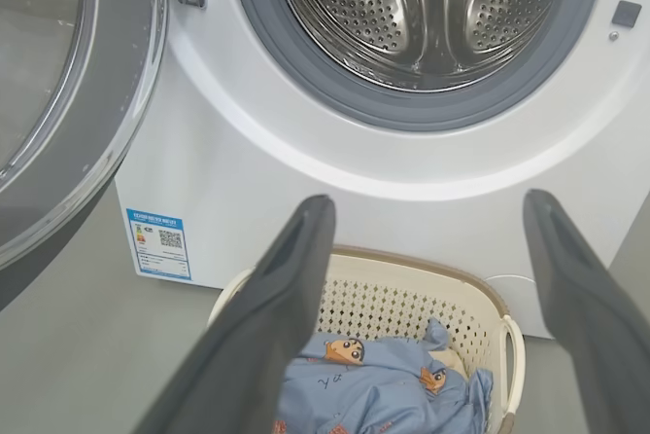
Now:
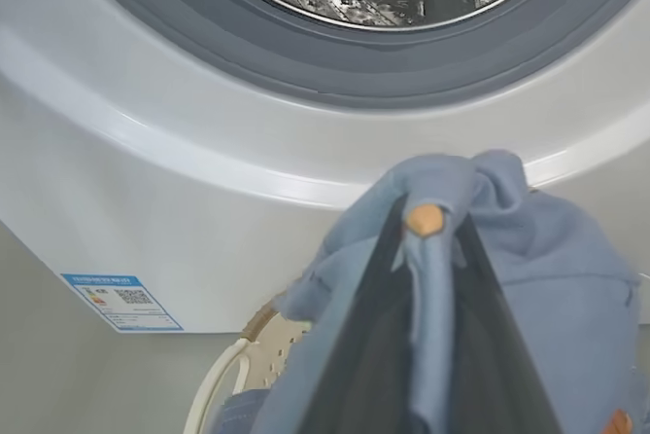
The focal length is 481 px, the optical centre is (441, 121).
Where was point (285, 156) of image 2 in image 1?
[315, 149]
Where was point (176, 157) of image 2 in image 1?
[251, 134]
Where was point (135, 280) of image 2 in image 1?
[179, 224]
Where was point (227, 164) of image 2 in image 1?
[279, 146]
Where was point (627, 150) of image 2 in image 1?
[524, 182]
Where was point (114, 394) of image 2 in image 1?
[119, 324]
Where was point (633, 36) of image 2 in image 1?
[532, 112]
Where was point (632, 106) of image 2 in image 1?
[529, 155]
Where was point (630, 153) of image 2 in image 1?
[526, 184]
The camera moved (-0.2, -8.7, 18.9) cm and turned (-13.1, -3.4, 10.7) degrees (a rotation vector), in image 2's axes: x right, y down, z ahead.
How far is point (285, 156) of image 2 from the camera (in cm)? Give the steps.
Same point in image 1: (315, 149)
Lens distortion: small
Without the rotation = (315, 149) rotated by (13.1, 3.4, -10.7) degrees = (341, 60)
Disparity in y = 60 - 156 = -96 px
Pixels from centre = 60 - 121 = -61 px
Depth = (focal length * move down - pixels from centre * move ahead) / disparity = (481 * (-8.7) - (-61) * 18.9) / (-96) = (-4184.7 - (-1152.9)) / (-96) = -3031.8 / (-96) = 31.6 cm
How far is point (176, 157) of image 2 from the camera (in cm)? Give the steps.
Same point in image 1: (251, 134)
Lens distortion: small
Without the rotation = (251, 134) rotated by (13.1, 3.4, -10.7) degrees = (277, 57)
Disparity in x = 277 - 176 = 101 px
Pixels from centre = 277 - 441 = -164 px
Depth = (focal length * move right - pixels from centre * move ahead) / disparity = (481 * (-0.2) - (-164) * 18.9) / 101 = (-96.2 - (-3099.6)) / 101 = 3003.4 / 101 = 29.7 cm
